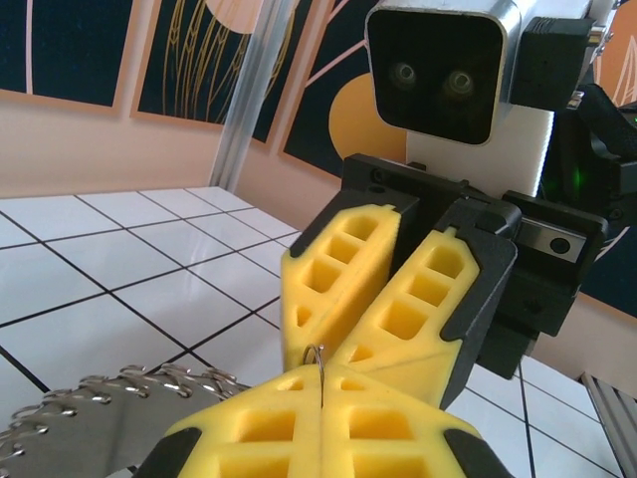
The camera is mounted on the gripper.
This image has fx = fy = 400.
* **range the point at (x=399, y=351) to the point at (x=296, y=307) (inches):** 1.3
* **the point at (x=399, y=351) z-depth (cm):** 10.0
